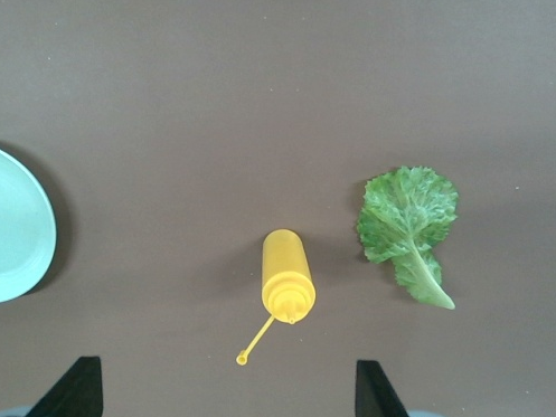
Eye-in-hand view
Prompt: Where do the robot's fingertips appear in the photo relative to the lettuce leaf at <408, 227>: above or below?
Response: Below

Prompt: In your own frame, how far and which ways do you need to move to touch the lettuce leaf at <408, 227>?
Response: Right 18.1 cm / up 0.4 cm / forward 32.6 cm

